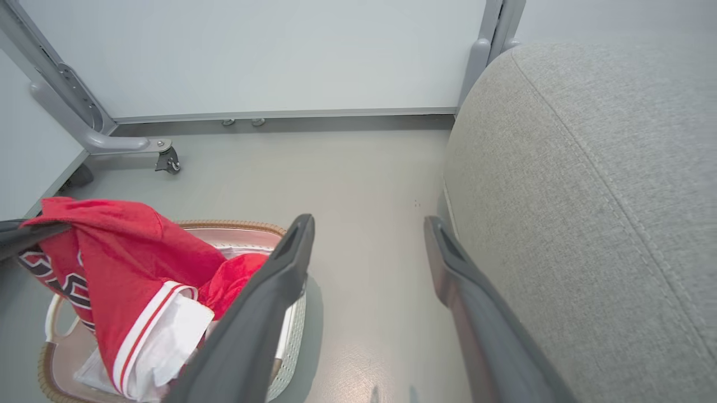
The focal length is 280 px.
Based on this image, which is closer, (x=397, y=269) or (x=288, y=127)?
(x=397, y=269)

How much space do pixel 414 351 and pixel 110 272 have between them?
1.281 ft

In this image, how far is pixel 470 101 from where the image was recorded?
0.377 metres

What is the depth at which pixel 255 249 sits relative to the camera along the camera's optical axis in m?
0.428

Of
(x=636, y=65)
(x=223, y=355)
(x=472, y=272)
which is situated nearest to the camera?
(x=223, y=355)

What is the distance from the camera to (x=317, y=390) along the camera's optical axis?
38.9cm

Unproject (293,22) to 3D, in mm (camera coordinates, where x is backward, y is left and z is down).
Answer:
(-547, 130, -358)

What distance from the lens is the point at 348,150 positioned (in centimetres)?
71.4

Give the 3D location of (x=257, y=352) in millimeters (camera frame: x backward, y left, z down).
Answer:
(-62, 23, 35)

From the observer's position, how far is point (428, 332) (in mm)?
431

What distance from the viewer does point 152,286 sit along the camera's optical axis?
0.832 ft

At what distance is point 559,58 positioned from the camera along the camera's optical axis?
28.0cm

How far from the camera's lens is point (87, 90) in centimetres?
66.1

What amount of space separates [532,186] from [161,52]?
757mm

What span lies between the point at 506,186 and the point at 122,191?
826 mm

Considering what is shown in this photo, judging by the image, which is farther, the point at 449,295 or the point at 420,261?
the point at 420,261

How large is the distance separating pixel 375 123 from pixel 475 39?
31.5 centimetres

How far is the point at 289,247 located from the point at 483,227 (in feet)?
0.883

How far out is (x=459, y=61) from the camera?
1.965 feet

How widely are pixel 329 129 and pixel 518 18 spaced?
493 mm

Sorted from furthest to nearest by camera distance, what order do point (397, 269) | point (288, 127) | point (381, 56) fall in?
point (288, 127) > point (381, 56) > point (397, 269)

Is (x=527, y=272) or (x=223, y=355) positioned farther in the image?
(x=527, y=272)

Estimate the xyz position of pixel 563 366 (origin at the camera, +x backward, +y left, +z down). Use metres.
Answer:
(-0.184, -0.142, 0.115)
